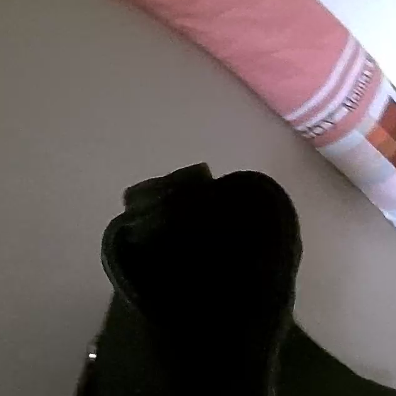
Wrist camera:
Query: Who is nearer to the camera, the spot at 320,173 or the spot at 10,77?
Result: Closer: the spot at 10,77
Query: Who is nearer to the camera, the spot at 95,176 or the spot at 299,151?
Result: Closer: the spot at 95,176
Query: Who is nearer to the camera, the spot at 52,349 or the spot at 335,235?
Result: Closer: the spot at 52,349
Query: Estimate how far the spot at 335,235 lies from the spot at 95,176 in the physical scene.
Result: Somewhere around 0.340 m.
Query: From this vantage point, how far off is the spot at 376,4?
Result: Its depth is about 0.475 m.
Query: In three-dimensional space, how far apart are the spot at 10,77 and the spot at 52,349?
Result: Straight line: 0.217 m.
